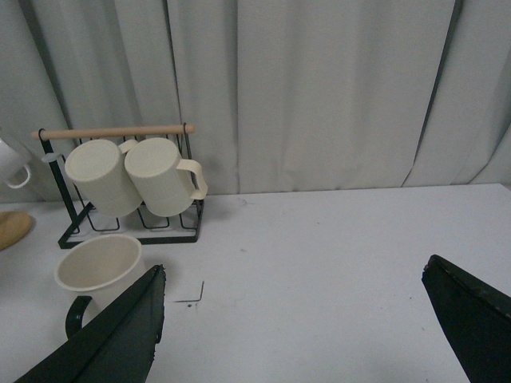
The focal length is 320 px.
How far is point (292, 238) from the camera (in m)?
0.531
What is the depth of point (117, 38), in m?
0.469
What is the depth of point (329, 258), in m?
0.487
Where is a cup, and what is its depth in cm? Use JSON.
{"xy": [158, 171], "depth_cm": 42.1}
